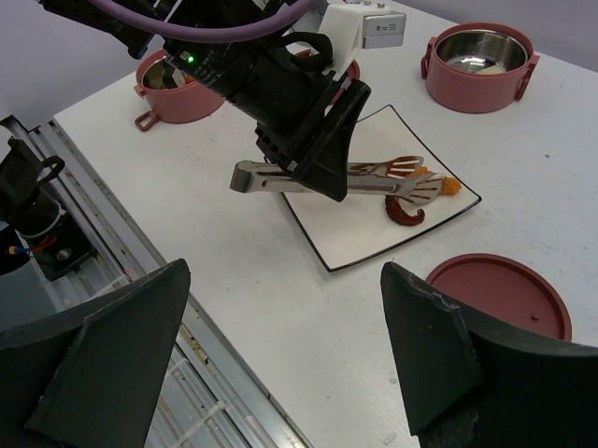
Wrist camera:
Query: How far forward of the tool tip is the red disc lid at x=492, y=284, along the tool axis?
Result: 13.0 cm
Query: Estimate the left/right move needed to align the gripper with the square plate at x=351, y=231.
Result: 7.1 cm to the right
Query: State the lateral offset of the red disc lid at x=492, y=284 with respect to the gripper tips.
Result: 22.3 cm to the right
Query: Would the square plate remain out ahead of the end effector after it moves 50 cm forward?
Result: no
